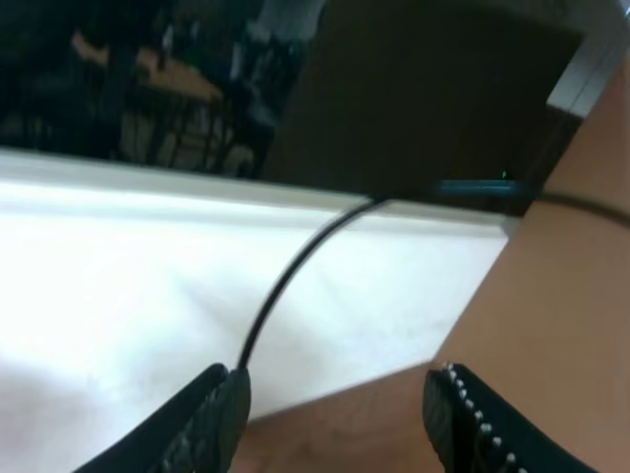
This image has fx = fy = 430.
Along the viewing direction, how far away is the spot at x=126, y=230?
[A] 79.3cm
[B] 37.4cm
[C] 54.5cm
[B] 37.4cm
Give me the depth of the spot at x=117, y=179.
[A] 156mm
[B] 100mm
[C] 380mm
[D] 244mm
[C] 380mm
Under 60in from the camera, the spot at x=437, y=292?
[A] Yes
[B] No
[A] Yes
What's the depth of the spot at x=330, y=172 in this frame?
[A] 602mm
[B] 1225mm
[B] 1225mm
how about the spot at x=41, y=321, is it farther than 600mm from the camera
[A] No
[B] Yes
[A] No
